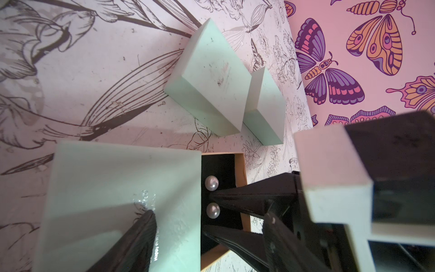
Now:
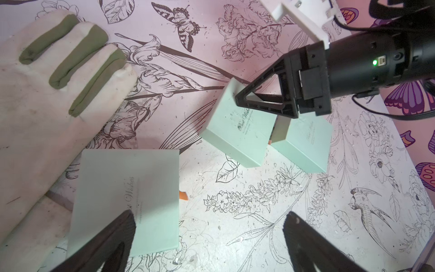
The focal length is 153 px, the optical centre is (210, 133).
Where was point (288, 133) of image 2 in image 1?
[259, 101]
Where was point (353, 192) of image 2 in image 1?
[290, 161]
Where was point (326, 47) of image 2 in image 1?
moved
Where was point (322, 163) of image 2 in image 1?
[281, 135]
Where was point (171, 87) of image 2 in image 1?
[114, 7]
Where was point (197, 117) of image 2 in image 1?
[158, 66]
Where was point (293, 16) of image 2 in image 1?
out of view
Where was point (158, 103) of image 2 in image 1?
[88, 27]
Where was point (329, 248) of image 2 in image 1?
on the gripper
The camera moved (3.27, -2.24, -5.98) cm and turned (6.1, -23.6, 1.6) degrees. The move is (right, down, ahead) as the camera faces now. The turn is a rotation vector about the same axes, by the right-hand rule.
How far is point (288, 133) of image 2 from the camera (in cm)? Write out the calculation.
In image 1: (259, 101)
Lens distortion: small
Corrected for the turn = (259, 101) rotated by (-6.1, 23.6, -1.6) degrees = (342, 109)
Disparity in x = 342 - 288 = 54 px
Pixels from centre = 342 - 210 = 132 px
Depth = (focal length * move right - pixels from centre * move ahead) / disparity = (153 * 3.27 - 132 * (-5.98)) / 54 = (500.31 - (-789.36)) / 54 = 1289.67 / 54 = 23.9 cm
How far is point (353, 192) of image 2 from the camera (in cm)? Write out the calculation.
In image 1: (290, 161)
Lens distortion: small
Corrected for the turn = (290, 161) rotated by (-6.1, 23.6, -1.6) degrees = (407, 190)
Disparity in x = 407 - 353 = 54 px
Pixels from centre = 407 - 210 = 197 px
Depth = (focal length * move right - pixels from centre * move ahead) / disparity = (153 * 3.27 - 197 * (-5.98)) / 54 = (500.31 - (-1178.06)) / 54 = 1678.37 / 54 = 31.1 cm
